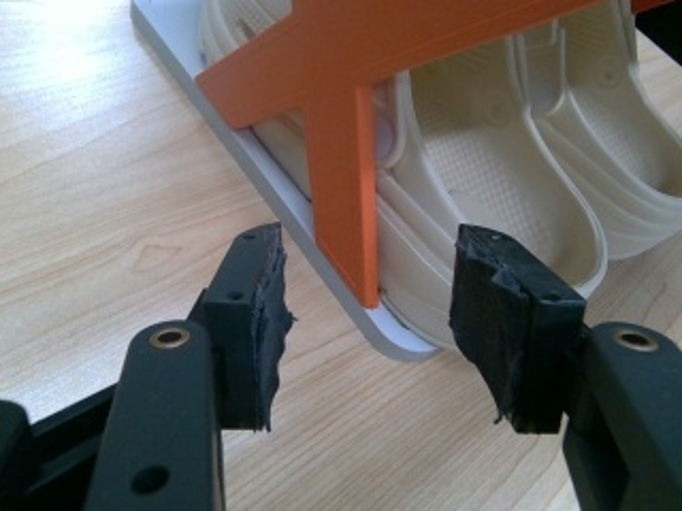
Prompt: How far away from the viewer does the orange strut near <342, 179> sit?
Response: 0.174 meters

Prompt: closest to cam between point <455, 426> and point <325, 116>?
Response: point <325, 116>

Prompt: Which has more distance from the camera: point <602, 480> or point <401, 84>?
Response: point <401, 84>

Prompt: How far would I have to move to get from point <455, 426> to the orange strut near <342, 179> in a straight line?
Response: 0.113 meters

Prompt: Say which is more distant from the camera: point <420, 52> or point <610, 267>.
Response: point <610, 267>

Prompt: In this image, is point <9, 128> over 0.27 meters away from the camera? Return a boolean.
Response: false

